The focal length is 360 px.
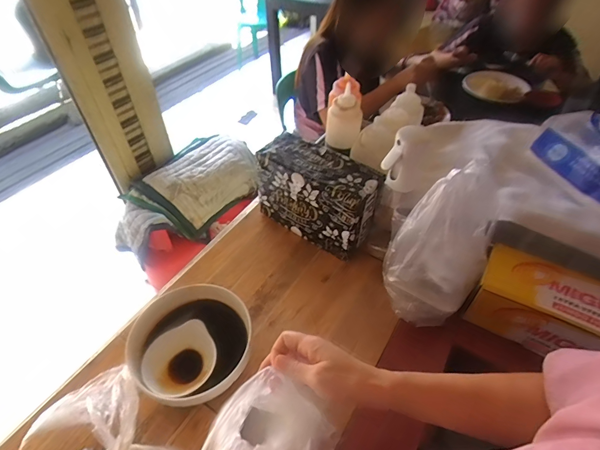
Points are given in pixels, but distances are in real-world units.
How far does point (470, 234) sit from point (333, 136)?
1.112ft

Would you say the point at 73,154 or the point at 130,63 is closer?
the point at 130,63

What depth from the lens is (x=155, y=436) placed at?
1.701ft

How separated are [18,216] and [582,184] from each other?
2.312 m

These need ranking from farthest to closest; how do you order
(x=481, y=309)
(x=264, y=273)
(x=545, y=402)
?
(x=264, y=273), (x=481, y=309), (x=545, y=402)

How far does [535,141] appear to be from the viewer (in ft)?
2.187

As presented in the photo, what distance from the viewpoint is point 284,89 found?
137.8 centimetres

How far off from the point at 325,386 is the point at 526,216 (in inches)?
17.57

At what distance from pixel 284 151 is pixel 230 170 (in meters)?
0.677

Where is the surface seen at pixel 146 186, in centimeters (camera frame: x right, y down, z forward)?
(-52.1, -13.1, 120.4)

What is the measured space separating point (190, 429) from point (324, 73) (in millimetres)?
1003

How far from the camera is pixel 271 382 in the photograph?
15.82 inches

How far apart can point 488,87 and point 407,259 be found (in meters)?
1.143

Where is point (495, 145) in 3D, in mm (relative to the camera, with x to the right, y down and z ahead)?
(405, -166, 737)

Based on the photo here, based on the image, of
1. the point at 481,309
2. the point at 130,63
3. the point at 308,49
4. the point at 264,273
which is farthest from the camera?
the point at 308,49

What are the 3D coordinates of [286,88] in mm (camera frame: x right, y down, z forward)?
(-53, -527, 1369)

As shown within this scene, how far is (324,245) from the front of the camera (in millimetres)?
735

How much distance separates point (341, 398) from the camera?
365 millimetres

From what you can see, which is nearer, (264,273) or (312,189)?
(312,189)

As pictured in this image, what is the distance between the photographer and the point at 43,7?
34.00 inches

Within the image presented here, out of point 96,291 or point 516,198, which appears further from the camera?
point 96,291

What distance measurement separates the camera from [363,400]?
1.208 feet

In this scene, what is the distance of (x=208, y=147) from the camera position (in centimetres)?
139.1
